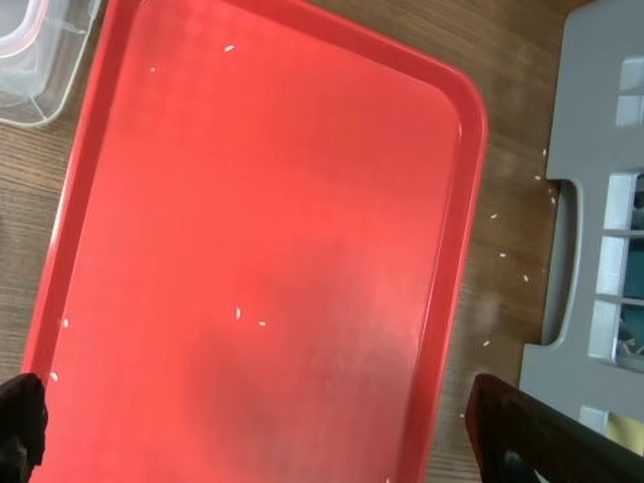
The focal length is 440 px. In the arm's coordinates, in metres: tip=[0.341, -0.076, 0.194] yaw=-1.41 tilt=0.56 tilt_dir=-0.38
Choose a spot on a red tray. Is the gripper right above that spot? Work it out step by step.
Red tray: pixel (239, 337)
Where the gripper would land: (162, 298)
Offset right in the picture ≈ 0.053 m
Offset up in the picture ≈ -0.029 m
Picture right, in the arm's axes = (cos(yaw), sin(yaw)) = (cos(-1.41), sin(-1.41)) = (0.160, -0.987)
Picture up, in the arm's axes = (-sin(yaw), cos(yaw)) = (0.987, 0.160)
Move = offset right × picture right + offset up × picture up = 0.053 × (0.160, -0.987) + (-0.029) × (0.987, 0.160) = (-0.020, -0.057) m
Goal = tip + move = (0.341, -0.076) + (-0.020, -0.057) = (0.321, -0.133) m
Distance to move = √((-0.020)² + (-0.057)²) = 0.060 m
Lined up (within 0.02 m)? 0.060 ≥ 0.02, so no
